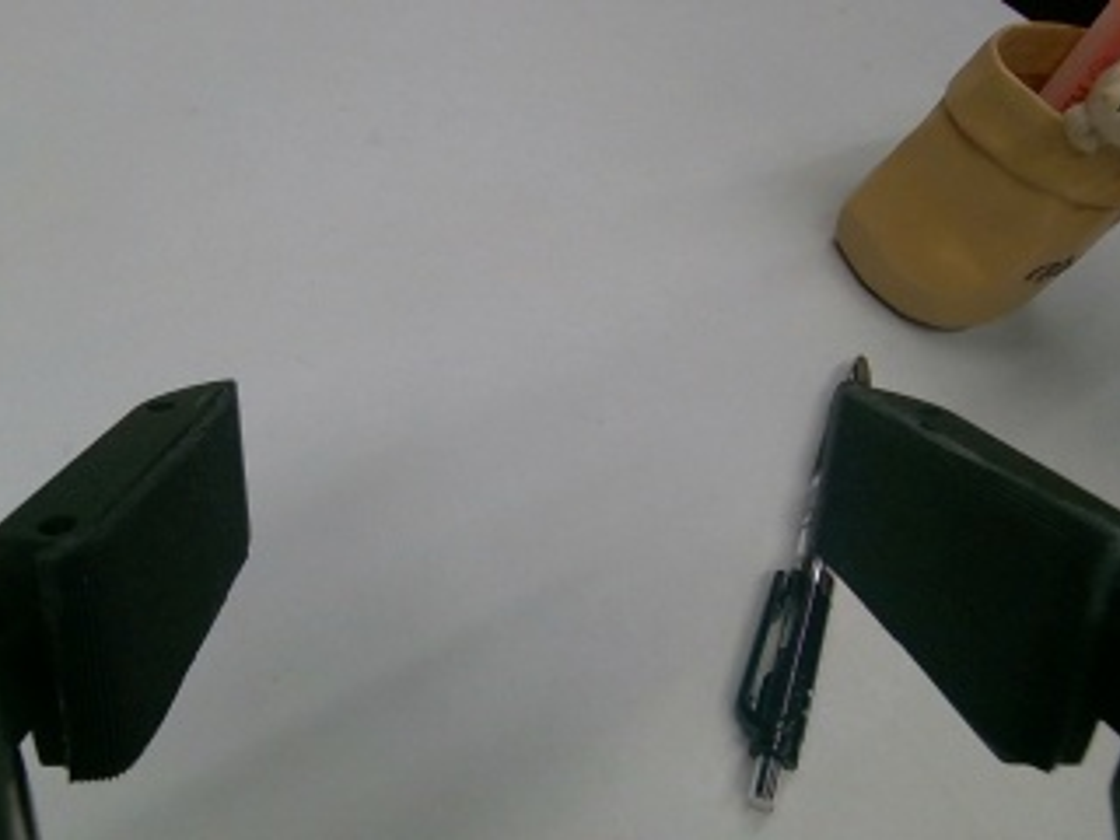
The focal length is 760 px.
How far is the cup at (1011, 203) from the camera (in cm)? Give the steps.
Real span ≈ 6.7 cm
Edges: (932, 109), (1065, 267)
Apparent span = √((1065 - 932)² + (267 - 109)²) = 207 px
Depth = focal length × real span / apparent span = 760 × 6.7 / 207 = 24.6 cm
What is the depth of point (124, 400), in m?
0.20
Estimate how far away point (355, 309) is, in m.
0.23
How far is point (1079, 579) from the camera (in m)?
0.07
